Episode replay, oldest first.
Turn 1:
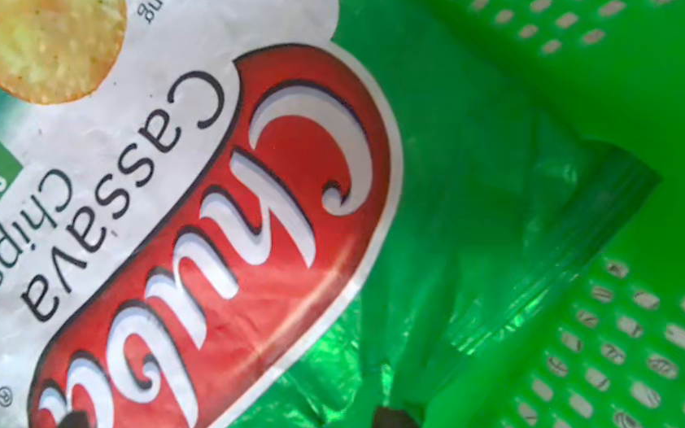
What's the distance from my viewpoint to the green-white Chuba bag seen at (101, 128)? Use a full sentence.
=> The green-white Chuba bag seen at (101, 128) sits about 145 mm away.
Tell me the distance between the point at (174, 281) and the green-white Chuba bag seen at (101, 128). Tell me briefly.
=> Best guess: 45 mm.
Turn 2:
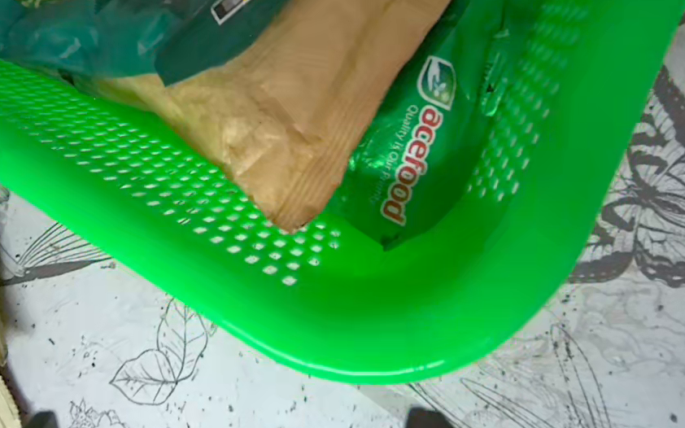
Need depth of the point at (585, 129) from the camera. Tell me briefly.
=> Maybe 155 mm.
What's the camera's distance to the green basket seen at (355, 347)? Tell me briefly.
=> Maybe 165 mm.
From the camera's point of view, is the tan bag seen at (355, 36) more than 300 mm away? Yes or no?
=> no
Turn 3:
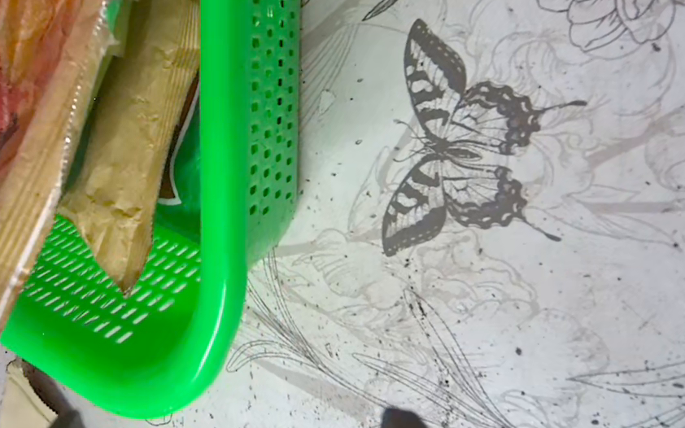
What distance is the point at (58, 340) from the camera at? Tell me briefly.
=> Close to 220 mm.
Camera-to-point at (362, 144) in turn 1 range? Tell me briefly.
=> Maybe 144 mm.
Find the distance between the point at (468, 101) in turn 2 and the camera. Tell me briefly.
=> Depth: 217 mm.
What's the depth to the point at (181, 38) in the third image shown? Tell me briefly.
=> It's 215 mm away.
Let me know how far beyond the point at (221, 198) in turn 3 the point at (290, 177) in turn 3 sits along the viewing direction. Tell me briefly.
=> The gap is 82 mm.
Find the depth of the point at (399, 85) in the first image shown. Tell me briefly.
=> Estimated at 145 mm.
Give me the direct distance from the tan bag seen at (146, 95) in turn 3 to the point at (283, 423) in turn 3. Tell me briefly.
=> ~172 mm
